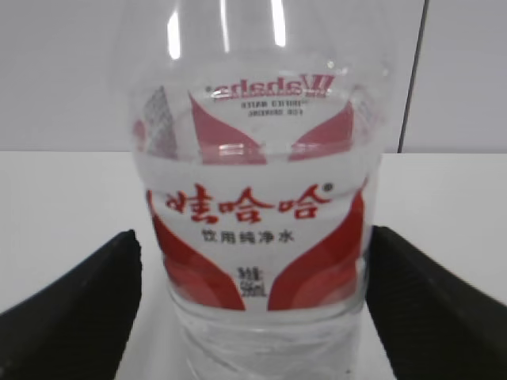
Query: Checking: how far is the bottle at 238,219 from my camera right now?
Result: 83 millimetres
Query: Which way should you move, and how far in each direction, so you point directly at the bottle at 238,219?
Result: left by 3 millimetres, up by 31 millimetres
